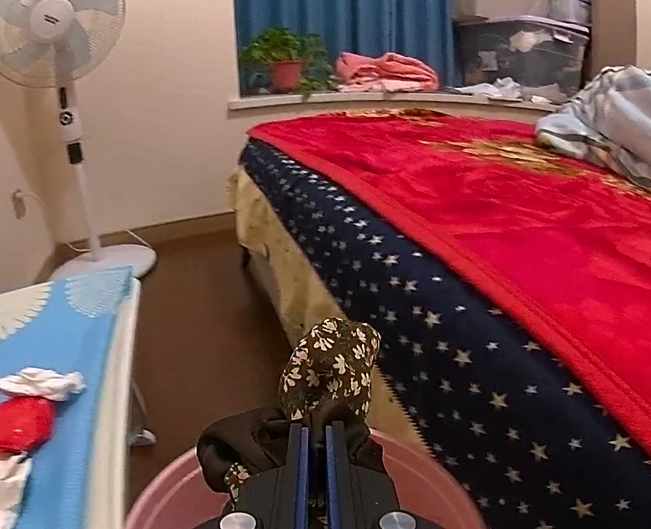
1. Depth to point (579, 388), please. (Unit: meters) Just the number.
0.193
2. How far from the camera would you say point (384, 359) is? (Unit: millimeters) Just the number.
372
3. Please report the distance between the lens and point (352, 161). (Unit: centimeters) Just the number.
59.1
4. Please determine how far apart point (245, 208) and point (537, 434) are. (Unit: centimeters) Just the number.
81.4
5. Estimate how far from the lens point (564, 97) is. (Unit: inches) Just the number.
79.4
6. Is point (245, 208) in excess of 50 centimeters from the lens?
yes
